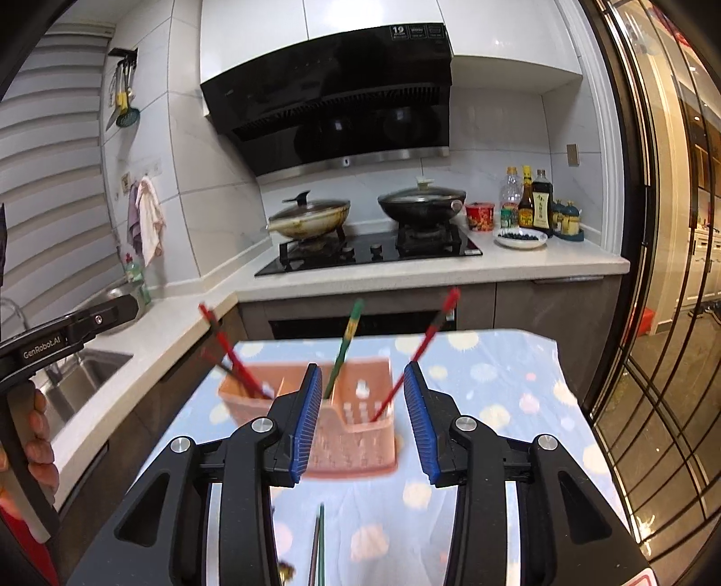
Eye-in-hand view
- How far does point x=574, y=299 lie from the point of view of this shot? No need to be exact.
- 702 millimetres
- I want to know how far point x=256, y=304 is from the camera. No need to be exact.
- 855 millimetres
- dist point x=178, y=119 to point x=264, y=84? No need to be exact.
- 326 millimetres
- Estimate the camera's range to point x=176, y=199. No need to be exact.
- 734 millimetres
